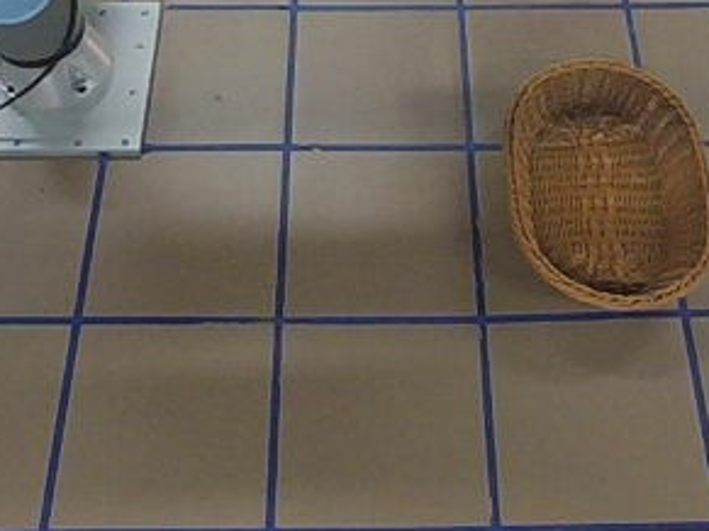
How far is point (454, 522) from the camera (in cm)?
95.1
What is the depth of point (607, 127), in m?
1.179
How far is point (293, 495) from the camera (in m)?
0.966
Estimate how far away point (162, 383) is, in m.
1.030
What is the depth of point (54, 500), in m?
0.964
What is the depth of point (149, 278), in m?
1.093
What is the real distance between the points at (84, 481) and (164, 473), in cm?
8.7
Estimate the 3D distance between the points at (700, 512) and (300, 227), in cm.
55.5
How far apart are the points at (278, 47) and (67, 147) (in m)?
0.318
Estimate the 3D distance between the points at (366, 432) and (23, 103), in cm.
61.7
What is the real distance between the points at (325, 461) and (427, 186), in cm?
36.7
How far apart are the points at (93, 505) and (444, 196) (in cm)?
54.3
